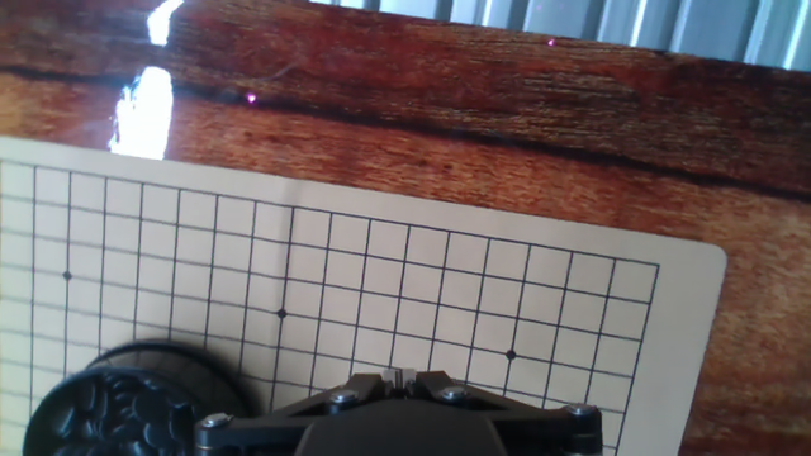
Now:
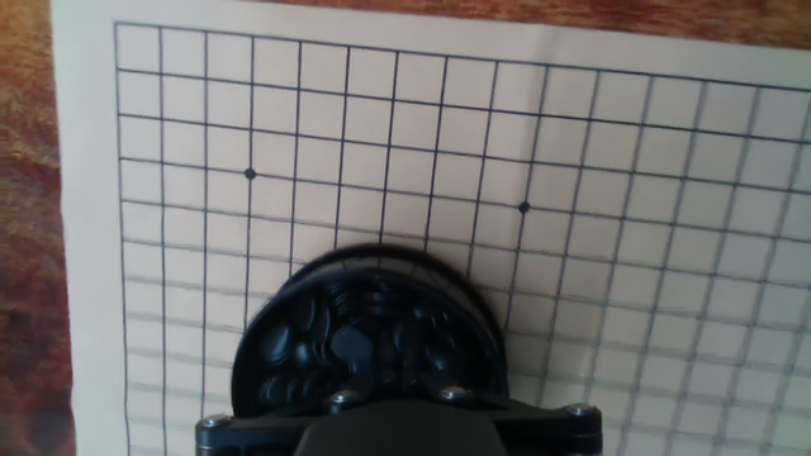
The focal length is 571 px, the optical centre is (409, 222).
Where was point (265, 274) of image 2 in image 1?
[79, 357]
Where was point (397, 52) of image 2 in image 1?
[179, 190]
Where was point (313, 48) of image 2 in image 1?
[115, 183]
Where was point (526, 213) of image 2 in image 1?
[284, 318]
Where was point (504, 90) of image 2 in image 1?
[262, 223]
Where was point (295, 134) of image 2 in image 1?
[102, 247]
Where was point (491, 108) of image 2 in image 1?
[252, 235]
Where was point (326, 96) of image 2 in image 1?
[125, 220]
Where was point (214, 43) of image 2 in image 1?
[41, 175]
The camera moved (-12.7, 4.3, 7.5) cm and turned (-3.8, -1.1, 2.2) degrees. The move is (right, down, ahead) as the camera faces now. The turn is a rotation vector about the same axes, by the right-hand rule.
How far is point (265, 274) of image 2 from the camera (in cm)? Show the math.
Same point in image 1: (79, 357)
Lens distortion: small
Without the rotation = (79, 357) rotated by (3.8, 1.1, -2.2) degrees = (102, 328)
Shift in x = 102 − 265 = -163 px
Pixels from centre = 102 − 409 = -307 px
Depth = (focal length × move right − pixels from centre × move ahead) / shift = (571 × (-12.7) − (-307) × 7.5) / (-163) = (-7251.7 − (-2302.5)) / (-163) = -4949.2 / (-163) = 30.4 cm
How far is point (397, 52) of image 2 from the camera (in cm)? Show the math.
Same point in image 1: (179, 190)
Lens distortion: small
Without the rotation = (179, 190) rotated by (3.8, 1.1, -2.2) degrees = (189, 161)
Shift in x = 189 − 397 = -208 px
Pixels from centre = 189 − 409 = -220 px
Depth = (focal length × move right − pixels from centre × move ahead) / shift = (571 × (-12.7) − (-220) × 7.5) / (-208) = (-7251.7 − (-1650)) / (-208) = -5601.7 / (-208) = 26.9 cm
